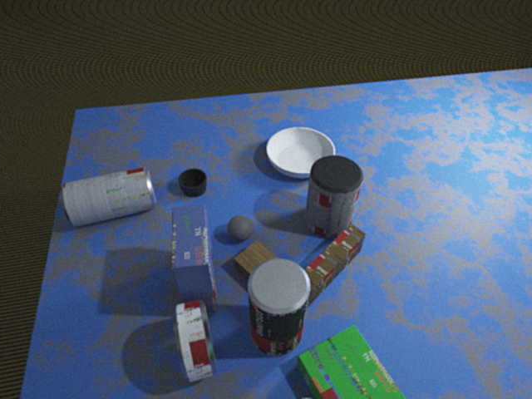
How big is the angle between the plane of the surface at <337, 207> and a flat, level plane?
roughly 90 degrees
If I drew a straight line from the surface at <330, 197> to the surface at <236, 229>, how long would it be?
roughly 0.14 m
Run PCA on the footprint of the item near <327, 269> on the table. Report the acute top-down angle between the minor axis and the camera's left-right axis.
roughly 43 degrees
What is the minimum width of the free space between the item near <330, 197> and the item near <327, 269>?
roughly 0.01 m
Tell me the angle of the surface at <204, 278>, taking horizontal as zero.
roughly 90 degrees
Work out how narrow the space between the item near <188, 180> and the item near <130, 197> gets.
roughly 0.04 m
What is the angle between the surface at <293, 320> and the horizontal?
roughly 90 degrees
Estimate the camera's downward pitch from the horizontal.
roughly 49 degrees
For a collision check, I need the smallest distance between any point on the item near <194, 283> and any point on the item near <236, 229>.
roughly 0.03 m
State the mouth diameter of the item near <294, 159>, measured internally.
roughly 0.12 m
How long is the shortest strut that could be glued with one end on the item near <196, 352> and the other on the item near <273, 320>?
roughly 0.05 m
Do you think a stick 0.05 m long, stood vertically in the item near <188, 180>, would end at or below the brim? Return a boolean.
false
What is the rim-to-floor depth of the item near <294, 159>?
roughly 0.03 m
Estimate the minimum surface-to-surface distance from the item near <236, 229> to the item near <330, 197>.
roughly 0.08 m
